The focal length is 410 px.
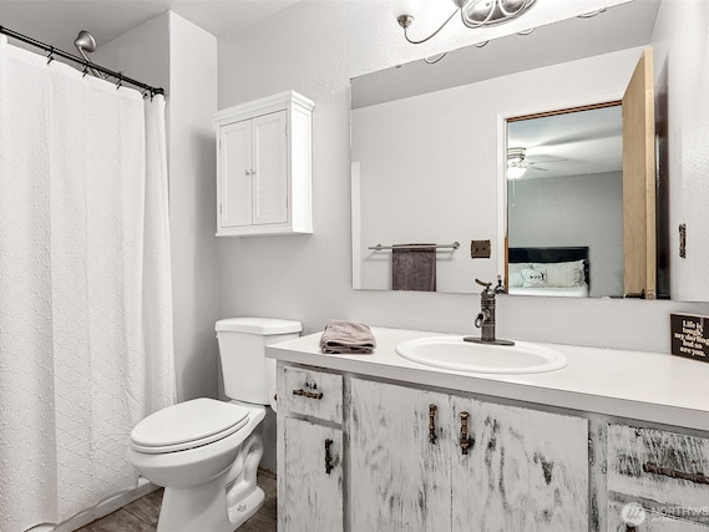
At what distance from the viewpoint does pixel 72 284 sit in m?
1.75

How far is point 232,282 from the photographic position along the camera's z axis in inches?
94.5

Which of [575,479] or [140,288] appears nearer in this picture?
[575,479]

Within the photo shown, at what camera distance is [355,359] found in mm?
1334

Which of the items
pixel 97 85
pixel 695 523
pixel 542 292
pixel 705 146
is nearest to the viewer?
pixel 695 523

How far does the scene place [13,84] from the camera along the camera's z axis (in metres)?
1.57

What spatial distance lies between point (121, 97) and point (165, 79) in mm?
333

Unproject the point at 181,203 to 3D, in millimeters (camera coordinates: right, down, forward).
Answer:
(-969, -348, 2268)

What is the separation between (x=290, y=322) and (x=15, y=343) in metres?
1.13

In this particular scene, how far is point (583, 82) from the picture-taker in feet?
4.88

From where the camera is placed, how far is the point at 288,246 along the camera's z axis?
7.19 feet

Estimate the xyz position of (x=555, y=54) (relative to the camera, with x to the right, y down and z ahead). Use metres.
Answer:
(0.73, -0.77, 1.53)

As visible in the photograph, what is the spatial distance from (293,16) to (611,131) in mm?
1633

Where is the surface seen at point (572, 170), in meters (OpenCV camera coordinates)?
(0.77, -0.34, 1.50)

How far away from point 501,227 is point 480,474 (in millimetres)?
899

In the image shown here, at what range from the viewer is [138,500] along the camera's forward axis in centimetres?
202

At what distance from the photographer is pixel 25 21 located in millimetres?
2254

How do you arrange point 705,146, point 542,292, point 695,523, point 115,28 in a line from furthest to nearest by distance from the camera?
point 115,28 > point 542,292 > point 705,146 > point 695,523

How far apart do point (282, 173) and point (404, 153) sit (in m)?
0.60

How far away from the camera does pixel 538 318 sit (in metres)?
1.58

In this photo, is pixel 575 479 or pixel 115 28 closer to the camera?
pixel 575 479

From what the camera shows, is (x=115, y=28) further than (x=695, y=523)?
Yes

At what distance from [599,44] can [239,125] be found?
5.18ft
